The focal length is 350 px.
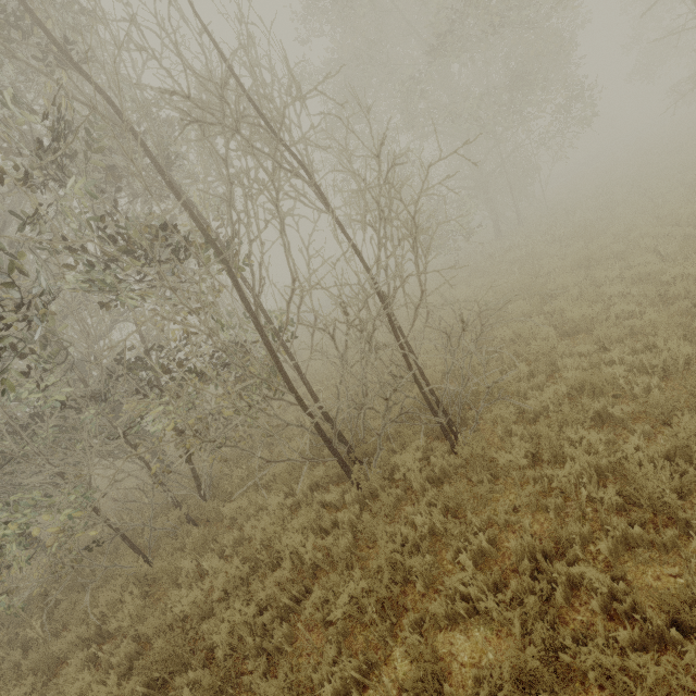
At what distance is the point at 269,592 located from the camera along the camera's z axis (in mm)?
4805

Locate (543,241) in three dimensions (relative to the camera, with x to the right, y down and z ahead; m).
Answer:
(7.64, -4.15, 13.62)

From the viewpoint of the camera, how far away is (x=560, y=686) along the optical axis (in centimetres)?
274

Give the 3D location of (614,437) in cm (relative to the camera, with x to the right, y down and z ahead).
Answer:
(373, 125, 487)

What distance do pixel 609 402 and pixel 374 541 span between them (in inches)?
164

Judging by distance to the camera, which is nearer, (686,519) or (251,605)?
(686,519)

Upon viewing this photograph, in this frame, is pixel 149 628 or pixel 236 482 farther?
pixel 236 482

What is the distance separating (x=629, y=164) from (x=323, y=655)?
25607 millimetres

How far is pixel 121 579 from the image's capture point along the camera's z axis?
6957mm

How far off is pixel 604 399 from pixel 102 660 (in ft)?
28.1

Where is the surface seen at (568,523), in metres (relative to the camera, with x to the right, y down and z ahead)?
(2.70, 2.16, 4.27)

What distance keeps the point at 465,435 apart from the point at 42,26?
8.27 m

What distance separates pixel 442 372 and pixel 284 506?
4836mm

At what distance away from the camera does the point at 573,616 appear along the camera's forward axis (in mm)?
3459

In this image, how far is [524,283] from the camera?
1098 cm

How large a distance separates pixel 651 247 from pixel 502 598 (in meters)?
9.78

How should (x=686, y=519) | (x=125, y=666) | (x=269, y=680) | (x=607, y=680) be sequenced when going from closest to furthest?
(x=607, y=680)
(x=686, y=519)
(x=269, y=680)
(x=125, y=666)

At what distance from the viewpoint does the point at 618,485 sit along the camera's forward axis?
3.99 metres

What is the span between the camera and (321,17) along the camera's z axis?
12.7 m

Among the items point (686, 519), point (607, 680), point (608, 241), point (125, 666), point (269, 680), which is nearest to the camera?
point (607, 680)

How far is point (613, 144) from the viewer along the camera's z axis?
31.4 meters

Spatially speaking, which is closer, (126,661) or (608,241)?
(126,661)

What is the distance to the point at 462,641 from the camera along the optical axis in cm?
371
